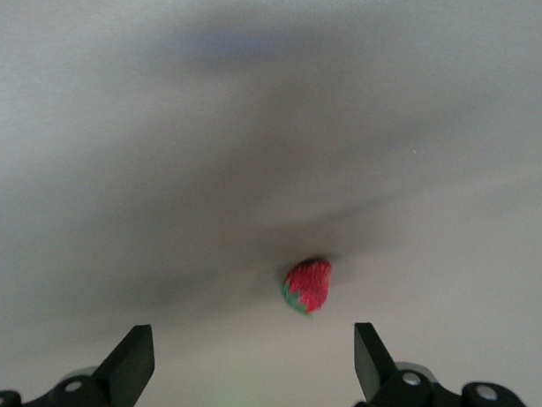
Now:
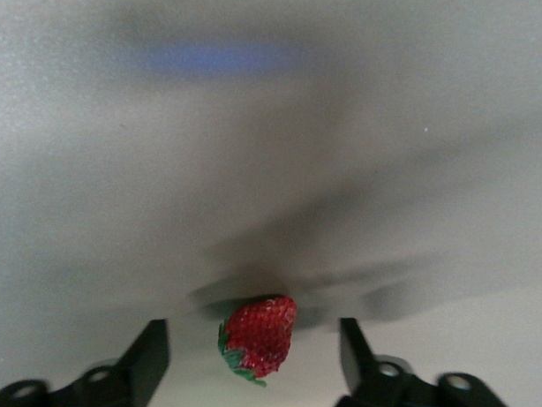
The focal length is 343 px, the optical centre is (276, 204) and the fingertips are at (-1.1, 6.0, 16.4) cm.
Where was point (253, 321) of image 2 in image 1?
[304, 276]
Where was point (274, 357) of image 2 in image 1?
[319, 298]
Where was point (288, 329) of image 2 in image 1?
[327, 280]
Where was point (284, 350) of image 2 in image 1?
[325, 294]
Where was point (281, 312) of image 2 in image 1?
[322, 269]
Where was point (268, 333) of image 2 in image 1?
[314, 283]
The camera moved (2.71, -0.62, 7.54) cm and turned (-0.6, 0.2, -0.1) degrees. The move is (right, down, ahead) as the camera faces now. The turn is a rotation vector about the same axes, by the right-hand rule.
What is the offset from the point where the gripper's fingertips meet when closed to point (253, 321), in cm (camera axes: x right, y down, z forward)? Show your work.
Match in image 1: (304, 276)
Lens distortion: small
Without the rotation = (304, 276) rotated by (0.6, -0.2, 0.1) degrees = (303, 272)
Shift in x = 303 - 253 = 50 px
Pixels from centre = 303 - 276 = 27 px
Depth = (focal length * move right - pixels from centre * move ahead) / shift = (343 * 2.71 - 27 * 7.54) / 50 = (929.53 - 203.58) / 50 = 725.95 / 50 = 14.5 cm
Right of the camera = (x - centre x) * depth / focal length = (253 - 276) * 14.5 / 343 = -1.0 cm
Down from the camera = (y - centre y) * depth / focal length = (321 - 204) * 14.5 / 343 = 4.9 cm
Offset = (right, down, depth) - fingertips = (-1.0, 4.9, 14.5) - (-1.1, 6.0, 16.4) = (0.1, -1.1, -1.9) cm
Is that point where the fingertips would close? maybe
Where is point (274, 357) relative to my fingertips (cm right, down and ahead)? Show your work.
Match in image 1: (319, 298)
Lens distortion: small
Without the rotation = (319, 298) rotated by (0.6, -0.2, 0.1) degrees = (318, 294)
Shift in y = 294 - 357 = -63 px
Pixels from centre = 294 - 204 = 90 px
Depth = (focal length * move down - pixels from centre * move ahead) / shift = (343 * (-0.62) - 90 * 7.54) / (-63) = (-212.66 - 678.6) / (-63) = -891.26 / (-63) = 14.1 cm
Right of the camera = (x - centre x) * depth / focal length = (274 - 276) * 14.1 / 343 = -0.1 cm
Down from the camera = (y - centre y) * depth / focal length = (357 - 204) * 14.1 / 343 = 6.3 cm
Offset = (right, down, depth) - fingertips = (-0.1, 6.3, 14.1) - (-1.1, 6.0, 16.4) = (1.0, 0.3, -2.3) cm
Is that point where the fingertips would close? yes
